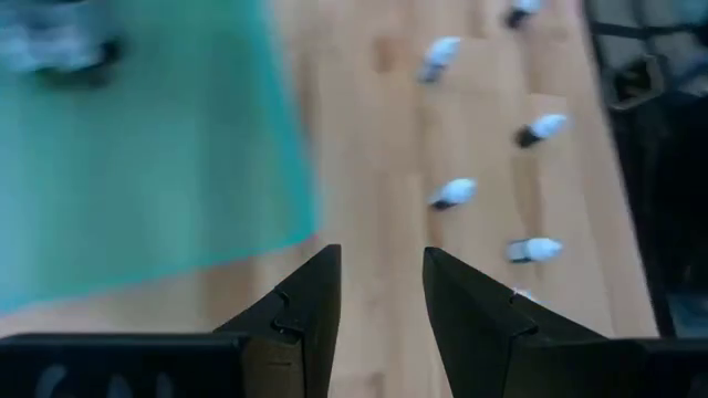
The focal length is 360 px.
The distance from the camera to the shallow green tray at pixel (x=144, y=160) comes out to 0.25 meters.
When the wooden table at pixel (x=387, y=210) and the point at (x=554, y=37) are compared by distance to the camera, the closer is the wooden table at pixel (x=387, y=210).
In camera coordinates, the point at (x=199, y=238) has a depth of 0.25 meters.
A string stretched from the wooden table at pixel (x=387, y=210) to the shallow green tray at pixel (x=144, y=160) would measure 0.18 meters.
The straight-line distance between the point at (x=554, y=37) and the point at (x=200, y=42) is 0.36 meters.
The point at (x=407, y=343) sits 0.27 meters from the camera.
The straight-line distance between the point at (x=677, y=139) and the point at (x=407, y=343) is 0.33 meters.
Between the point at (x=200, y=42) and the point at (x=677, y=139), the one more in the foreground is the point at (x=200, y=42).
